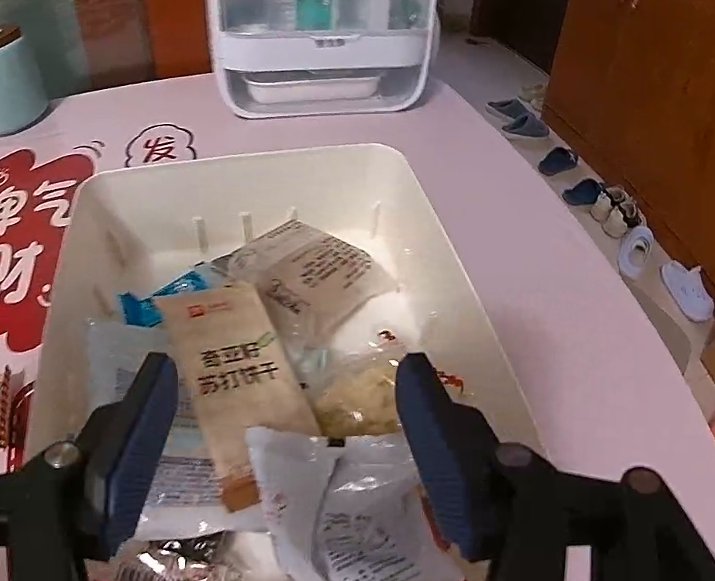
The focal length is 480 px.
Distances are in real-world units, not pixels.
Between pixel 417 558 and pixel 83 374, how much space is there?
0.677ft

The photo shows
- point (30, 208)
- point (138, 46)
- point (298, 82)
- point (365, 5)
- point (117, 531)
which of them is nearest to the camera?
point (117, 531)

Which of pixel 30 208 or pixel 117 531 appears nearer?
pixel 117 531

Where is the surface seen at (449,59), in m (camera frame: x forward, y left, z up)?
(2.548, -0.589, 1.347)

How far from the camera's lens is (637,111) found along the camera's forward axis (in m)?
1.542

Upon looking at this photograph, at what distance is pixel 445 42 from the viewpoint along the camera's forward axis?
9.084 ft

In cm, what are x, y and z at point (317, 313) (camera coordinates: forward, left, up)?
(29.2, 2.5, -1.4)

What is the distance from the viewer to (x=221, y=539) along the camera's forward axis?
0.783 feet

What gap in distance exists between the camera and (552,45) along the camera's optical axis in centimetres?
243.5

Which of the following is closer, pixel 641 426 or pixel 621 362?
pixel 641 426

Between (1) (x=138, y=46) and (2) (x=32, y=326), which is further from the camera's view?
(1) (x=138, y=46)

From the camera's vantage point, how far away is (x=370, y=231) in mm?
408

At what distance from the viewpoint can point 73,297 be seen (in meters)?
0.259

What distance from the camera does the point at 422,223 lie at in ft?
1.069

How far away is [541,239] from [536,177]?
105 mm

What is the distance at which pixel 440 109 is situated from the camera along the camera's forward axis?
584mm

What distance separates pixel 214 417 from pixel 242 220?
0.188 meters

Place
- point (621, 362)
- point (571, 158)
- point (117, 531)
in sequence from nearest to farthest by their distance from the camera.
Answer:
point (117, 531), point (621, 362), point (571, 158)

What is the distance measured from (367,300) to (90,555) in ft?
1.025

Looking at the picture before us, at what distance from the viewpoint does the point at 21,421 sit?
10.37 inches

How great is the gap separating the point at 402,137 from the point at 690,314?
4.622ft

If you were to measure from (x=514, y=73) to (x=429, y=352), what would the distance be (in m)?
2.712

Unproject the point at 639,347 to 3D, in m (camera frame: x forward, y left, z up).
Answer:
(0.361, -0.248, -0.055)
